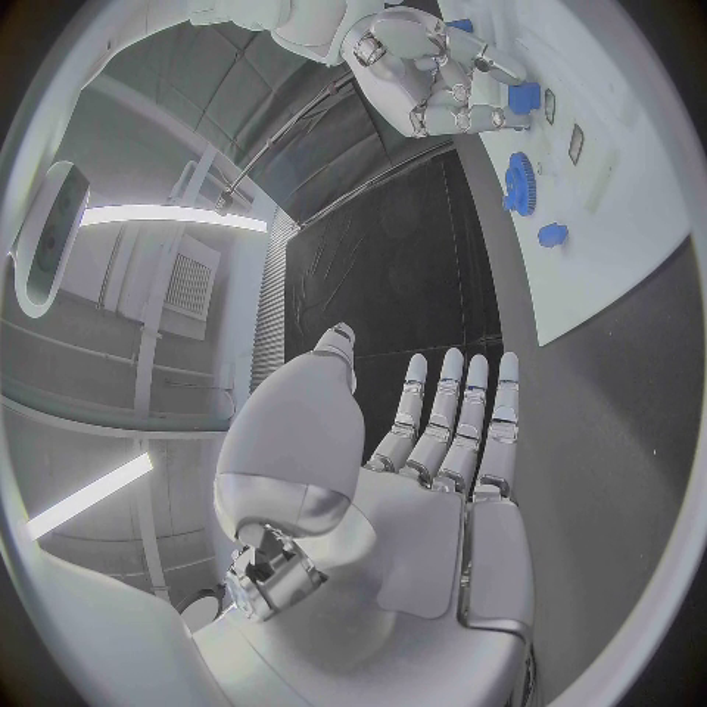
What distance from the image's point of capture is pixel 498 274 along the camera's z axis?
362 mm

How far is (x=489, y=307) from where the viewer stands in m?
0.63

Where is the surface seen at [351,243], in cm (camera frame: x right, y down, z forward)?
(-2.4, -53.1, 111.5)

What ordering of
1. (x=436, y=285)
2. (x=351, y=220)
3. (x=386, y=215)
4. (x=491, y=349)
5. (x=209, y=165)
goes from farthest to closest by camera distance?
(x=209, y=165) → (x=351, y=220) → (x=386, y=215) → (x=436, y=285) → (x=491, y=349)

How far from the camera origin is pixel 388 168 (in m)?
1.06

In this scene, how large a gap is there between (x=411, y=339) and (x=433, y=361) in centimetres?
12.8

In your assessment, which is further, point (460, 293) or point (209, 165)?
point (209, 165)

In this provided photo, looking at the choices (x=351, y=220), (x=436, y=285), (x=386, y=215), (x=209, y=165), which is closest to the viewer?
(x=436, y=285)

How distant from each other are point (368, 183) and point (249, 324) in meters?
1.58

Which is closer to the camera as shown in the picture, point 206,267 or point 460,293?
point 460,293

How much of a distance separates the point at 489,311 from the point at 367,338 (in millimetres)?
569

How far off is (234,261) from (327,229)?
1437 millimetres

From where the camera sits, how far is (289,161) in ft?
3.32

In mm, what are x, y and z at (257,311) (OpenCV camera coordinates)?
(-1004, -367, 1896)

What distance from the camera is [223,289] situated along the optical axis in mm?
2019

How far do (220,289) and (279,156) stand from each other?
1.57 m

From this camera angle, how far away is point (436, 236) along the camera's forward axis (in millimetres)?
773

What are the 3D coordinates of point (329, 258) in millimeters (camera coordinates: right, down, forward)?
(-169, -506, 1234)

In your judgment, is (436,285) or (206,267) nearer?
(436,285)

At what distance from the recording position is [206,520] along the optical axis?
80.70 inches

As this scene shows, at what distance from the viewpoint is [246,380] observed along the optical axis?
194.5cm

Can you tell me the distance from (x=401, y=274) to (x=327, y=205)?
0.85 metres

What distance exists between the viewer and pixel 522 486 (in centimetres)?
23.6
